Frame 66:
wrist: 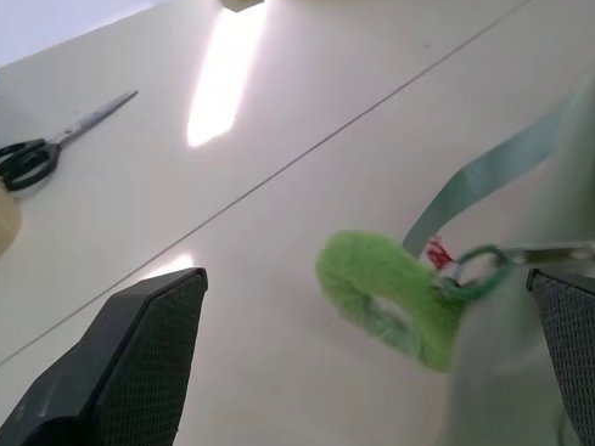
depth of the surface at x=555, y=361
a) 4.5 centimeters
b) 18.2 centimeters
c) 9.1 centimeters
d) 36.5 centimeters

c

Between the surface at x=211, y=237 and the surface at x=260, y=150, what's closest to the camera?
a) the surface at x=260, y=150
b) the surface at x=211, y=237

b

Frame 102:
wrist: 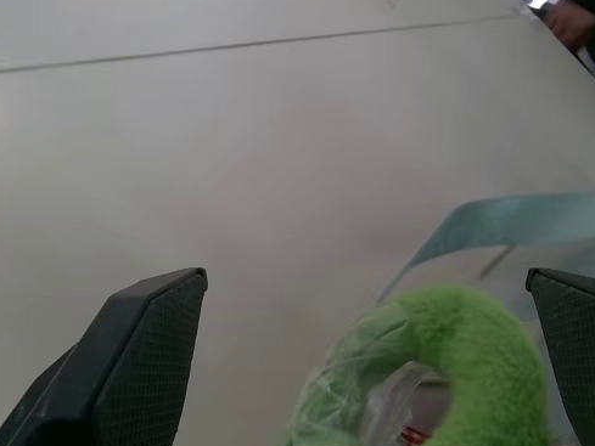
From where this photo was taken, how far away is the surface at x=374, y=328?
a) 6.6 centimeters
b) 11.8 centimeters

b

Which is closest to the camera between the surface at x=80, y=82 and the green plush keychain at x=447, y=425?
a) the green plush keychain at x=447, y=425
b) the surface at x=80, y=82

a

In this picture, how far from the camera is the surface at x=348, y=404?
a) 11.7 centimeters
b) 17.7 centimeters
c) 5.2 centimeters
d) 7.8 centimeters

a

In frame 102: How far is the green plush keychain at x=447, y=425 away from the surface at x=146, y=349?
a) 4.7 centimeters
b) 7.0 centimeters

b

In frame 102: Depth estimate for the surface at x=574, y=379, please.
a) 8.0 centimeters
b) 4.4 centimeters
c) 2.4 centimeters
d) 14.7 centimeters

a

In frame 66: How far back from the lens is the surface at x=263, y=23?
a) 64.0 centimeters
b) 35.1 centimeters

a

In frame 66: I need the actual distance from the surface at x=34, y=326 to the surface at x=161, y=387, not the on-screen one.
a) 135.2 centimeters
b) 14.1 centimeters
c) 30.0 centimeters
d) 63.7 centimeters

c

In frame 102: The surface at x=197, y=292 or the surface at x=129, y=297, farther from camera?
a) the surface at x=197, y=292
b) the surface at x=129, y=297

a

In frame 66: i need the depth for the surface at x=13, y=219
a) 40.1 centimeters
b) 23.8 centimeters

a

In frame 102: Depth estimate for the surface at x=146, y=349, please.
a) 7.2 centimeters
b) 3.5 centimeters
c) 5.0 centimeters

a

